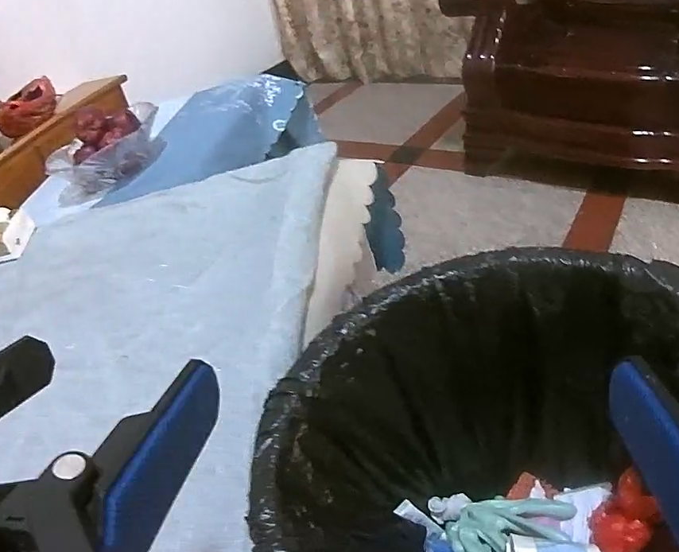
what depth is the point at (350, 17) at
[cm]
221.9 cm
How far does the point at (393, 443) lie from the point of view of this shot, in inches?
16.1 in
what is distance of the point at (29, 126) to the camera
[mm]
1369 mm
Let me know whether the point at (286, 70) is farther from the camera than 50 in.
yep
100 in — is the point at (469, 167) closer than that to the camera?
yep
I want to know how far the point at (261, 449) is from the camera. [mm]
306 mm
